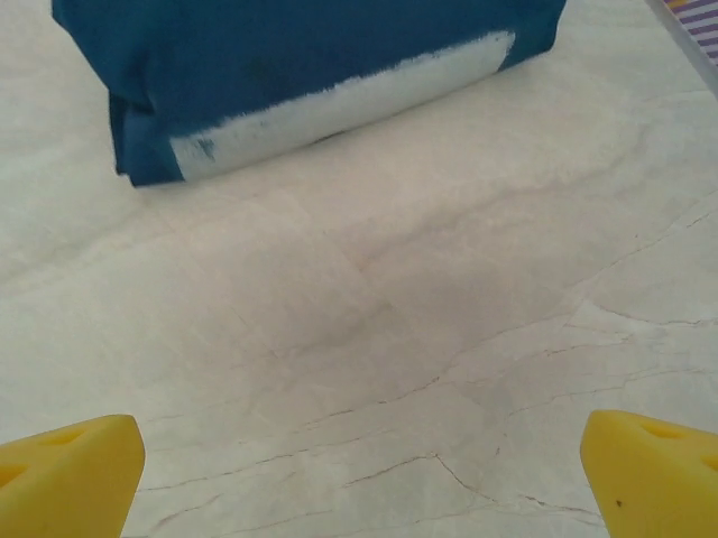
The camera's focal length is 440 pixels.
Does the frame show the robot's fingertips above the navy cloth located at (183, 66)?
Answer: no
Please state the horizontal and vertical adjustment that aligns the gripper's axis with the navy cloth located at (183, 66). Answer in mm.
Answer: left: 83 mm and up: 68 mm
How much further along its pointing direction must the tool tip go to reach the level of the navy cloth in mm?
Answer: 161 mm
